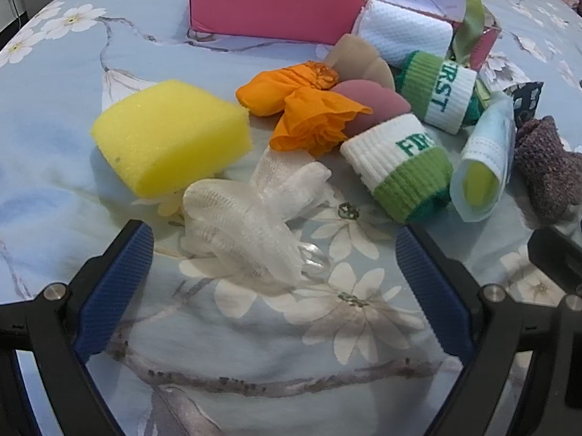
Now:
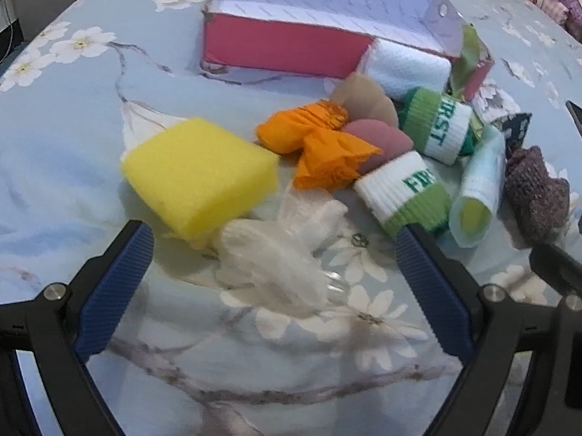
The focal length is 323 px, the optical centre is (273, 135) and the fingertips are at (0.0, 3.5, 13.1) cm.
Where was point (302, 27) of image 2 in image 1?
out of view
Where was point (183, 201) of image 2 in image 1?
[140, 156]
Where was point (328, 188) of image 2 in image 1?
[311, 151]
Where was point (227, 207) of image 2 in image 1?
[190, 165]
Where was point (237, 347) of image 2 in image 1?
[195, 324]
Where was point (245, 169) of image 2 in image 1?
[211, 124]
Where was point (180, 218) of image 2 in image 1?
[134, 173]
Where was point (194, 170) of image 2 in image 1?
[157, 125]
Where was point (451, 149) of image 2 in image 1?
[455, 116]
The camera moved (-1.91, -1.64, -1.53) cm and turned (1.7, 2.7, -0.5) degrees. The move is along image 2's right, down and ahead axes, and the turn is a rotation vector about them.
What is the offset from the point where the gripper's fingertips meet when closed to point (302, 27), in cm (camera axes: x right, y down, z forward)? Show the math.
Same point in image 1: out of view, so can't triangulate
Depth ≈ 23.3 cm
Right of the camera ≈ 2.2 cm
Down from the camera ≈ -8.1 cm
From the fingertips = (right, down, depth) − fingertips = (2.2, -8.1, 23.3) − (0.0, 3.5, 13.1) = (2.2, -11.6, 10.2) cm
Would closing now pinch that exact spot? no
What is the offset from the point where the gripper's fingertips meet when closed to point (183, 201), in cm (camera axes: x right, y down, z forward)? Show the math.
Same point in image 1: (140, 156)
Lens distortion: small
With the camera's turn undone = (140, 156) rotated by (-1.7, -2.7, 0.5) degrees = (121, 165)
Shift in x = 121 − 183 = -62 px
Pixels from centre = 121 − 273 = -152 px
Depth = (focal length × move right − pixels from centre × move ahead) ÷ shift = (323 × (-1.91) − (-152) × (-1.53)) ÷ (-62) = (-616.93 − 232.56) ÷ (-62) = -849.49 ÷ (-62) = 13.7 cm
Right of the camera ≈ -4.0 cm
Down from the camera ≈ 2.9 cm
From the fingertips = (right, down, depth) − fingertips = (-4.0, 2.9, 13.7) − (0.0, 3.5, 13.1) = (-4.0, -0.6, 0.6) cm
Would closing now pinch that exact spot? maybe
